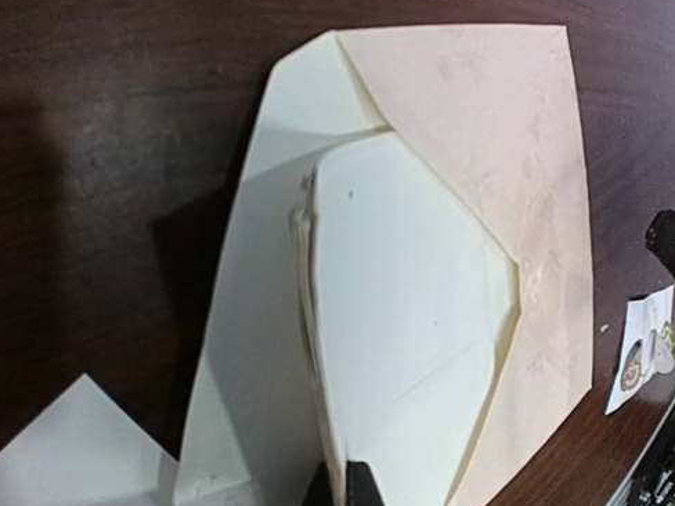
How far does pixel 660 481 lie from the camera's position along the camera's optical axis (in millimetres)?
346

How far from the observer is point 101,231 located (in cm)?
7.1

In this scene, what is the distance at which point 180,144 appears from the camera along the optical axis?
0.08 metres

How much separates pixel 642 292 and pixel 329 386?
0.733 feet

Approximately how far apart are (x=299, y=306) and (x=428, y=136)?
52 mm

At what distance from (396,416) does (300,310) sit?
0.147 feet

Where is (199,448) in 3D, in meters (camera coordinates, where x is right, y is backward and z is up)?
(-0.028, -0.085, -0.039)

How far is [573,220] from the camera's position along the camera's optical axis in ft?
0.54

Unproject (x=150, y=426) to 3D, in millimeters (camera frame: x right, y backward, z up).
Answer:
(-35, -79, -33)

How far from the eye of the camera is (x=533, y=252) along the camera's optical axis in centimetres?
14.6

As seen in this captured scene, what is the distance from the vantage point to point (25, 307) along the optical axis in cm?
6.4

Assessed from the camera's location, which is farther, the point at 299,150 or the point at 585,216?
the point at 585,216

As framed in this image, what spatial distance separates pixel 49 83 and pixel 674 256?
0.725 feet

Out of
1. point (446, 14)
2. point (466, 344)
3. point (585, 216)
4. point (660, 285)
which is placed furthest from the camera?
point (660, 285)

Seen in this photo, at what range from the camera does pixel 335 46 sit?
9.2 cm

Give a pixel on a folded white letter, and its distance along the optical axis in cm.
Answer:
[417, 296], 11.6 cm

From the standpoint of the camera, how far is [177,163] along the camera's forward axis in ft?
0.25

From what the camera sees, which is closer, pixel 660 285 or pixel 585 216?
pixel 585 216
